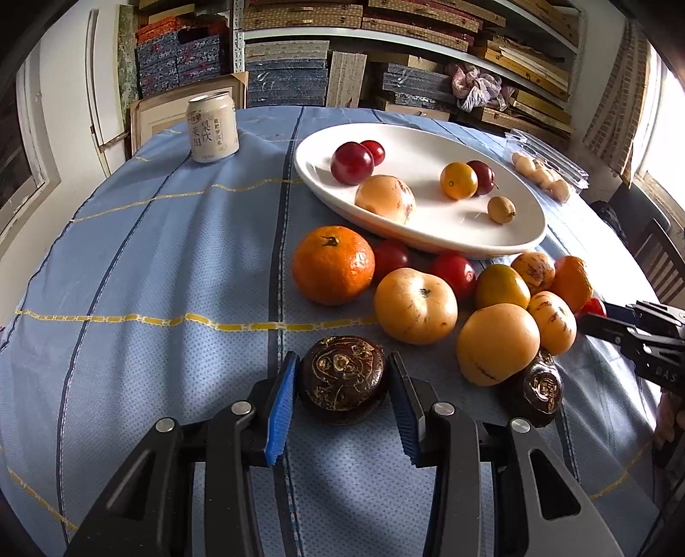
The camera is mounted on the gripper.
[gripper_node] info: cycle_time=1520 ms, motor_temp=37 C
Would you say the spot at pixel column 536, row 176 is behind the white plate seen at column 428, row 205, depth-wise, from the camera's view? Yes or no?
yes

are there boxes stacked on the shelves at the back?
yes, there are lots of boxes stacked on the shelves.

Which one is deeper in the image, the dark fruit seen at column 341, row 377 or the spot at pixel column 195, row 143?
spot at pixel column 195, row 143

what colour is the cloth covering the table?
blue with yellow and dark lines

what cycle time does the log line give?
the log gives a cycle time of 1520 ms.

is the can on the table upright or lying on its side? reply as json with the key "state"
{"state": "upright"}

